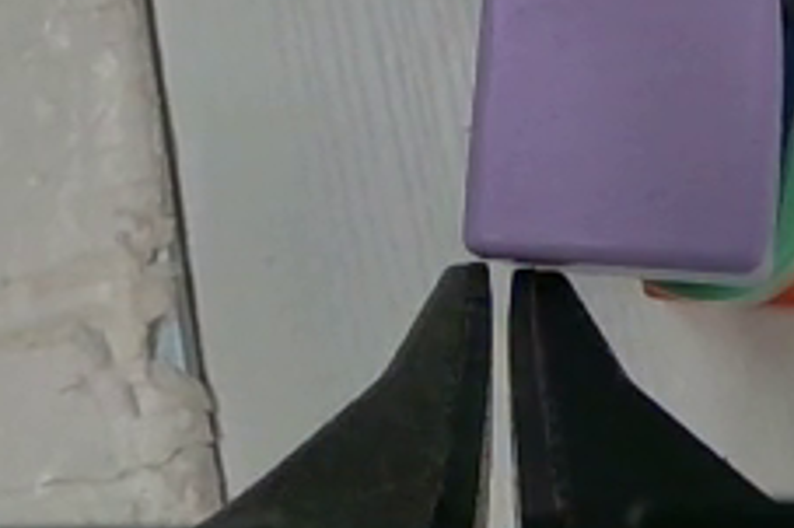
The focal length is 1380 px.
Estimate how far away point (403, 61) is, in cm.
28.1
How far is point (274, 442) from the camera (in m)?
0.271
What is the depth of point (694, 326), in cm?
26.0
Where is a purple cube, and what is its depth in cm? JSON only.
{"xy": [627, 85], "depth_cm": 13.5}
